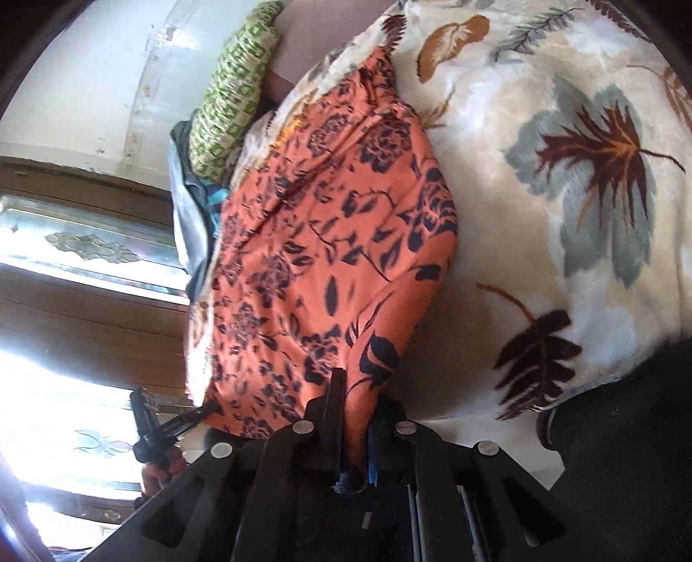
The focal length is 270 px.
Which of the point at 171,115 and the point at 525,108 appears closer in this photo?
the point at 525,108

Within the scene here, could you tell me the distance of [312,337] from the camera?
245mm

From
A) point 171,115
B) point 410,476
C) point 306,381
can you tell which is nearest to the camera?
point 410,476

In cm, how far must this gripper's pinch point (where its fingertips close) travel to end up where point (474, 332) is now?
7.7

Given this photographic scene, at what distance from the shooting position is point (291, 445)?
2.77 inches

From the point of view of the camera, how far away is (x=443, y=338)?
158 millimetres

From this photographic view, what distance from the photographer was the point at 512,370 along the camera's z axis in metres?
0.133

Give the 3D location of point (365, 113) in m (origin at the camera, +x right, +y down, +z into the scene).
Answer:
(0.016, -0.206, 0.233)

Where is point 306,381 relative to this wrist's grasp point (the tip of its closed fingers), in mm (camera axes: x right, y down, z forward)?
(-43, 37, 113)

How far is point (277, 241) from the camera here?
12.84 inches

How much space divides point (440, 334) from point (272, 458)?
126 millimetres

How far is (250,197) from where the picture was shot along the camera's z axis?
44.3 centimetres

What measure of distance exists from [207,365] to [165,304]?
2.461ft

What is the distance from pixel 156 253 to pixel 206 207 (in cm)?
64.6

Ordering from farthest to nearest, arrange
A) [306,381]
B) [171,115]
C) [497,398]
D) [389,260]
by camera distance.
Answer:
[171,115]
[306,381]
[389,260]
[497,398]

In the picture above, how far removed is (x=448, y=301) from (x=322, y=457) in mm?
121

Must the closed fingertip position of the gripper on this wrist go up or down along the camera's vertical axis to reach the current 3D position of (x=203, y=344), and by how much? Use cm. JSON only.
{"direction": "down", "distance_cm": 5.4}

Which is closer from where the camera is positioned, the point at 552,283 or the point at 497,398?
the point at 552,283

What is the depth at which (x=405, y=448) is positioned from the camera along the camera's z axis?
0.074 meters

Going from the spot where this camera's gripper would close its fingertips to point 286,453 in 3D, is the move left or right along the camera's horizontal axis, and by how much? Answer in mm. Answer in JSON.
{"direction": "left", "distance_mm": 20}

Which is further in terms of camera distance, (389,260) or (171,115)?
(171,115)

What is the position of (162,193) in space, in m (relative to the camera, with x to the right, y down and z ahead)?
(-1.001, -0.591, 1.060)

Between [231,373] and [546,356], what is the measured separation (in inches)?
16.00

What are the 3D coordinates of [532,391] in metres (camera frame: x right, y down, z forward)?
(0.114, 0.055, 0.132)

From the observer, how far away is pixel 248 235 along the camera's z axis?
41.9 centimetres

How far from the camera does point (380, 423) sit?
0.086 meters

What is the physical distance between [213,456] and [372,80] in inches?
14.63
